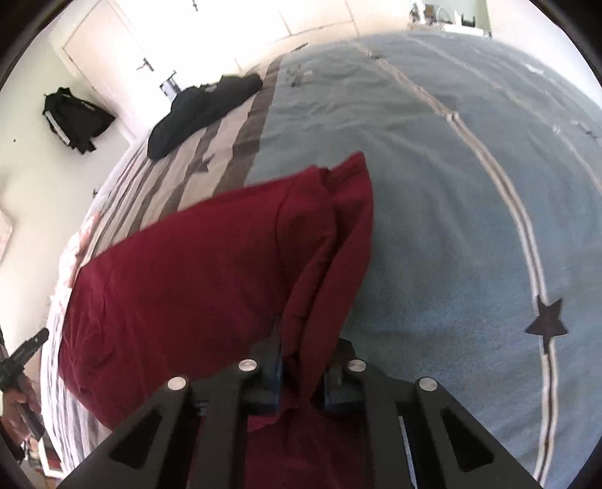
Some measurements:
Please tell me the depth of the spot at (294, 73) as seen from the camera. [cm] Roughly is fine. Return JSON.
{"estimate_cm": 41}
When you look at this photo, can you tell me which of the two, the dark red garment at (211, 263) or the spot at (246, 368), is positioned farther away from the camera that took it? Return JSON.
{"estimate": "dark red garment at (211, 263)"}
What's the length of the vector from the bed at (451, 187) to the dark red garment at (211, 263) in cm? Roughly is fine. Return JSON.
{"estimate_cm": 19}
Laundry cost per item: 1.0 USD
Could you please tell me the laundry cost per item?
The laundry cost per item is 1.0 USD.
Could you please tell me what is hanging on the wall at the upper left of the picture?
A black garment
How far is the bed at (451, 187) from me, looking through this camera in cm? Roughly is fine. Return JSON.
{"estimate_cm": 14}
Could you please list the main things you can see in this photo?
Bed, red cloth, black cloths, gripper jaws
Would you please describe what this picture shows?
Dark gripper jaws are at a dark red piece of fabric lying on a bed with striped and blue-grey bedding, in a room with pale walls.
